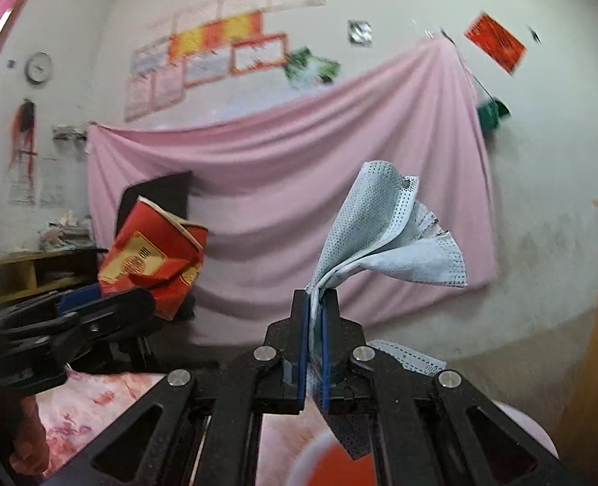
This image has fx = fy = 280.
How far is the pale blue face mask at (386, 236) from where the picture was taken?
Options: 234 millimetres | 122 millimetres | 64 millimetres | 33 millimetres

122 millimetres

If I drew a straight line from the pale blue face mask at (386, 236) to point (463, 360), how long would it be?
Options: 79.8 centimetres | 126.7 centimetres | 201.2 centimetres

126.7 centimetres

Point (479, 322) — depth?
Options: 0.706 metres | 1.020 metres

1.020 metres

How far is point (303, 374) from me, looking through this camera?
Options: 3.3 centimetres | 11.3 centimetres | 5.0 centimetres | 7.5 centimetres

7.5 centimetres

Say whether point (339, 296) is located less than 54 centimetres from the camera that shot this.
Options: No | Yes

No

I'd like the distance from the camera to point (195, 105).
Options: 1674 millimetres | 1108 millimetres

1108 millimetres

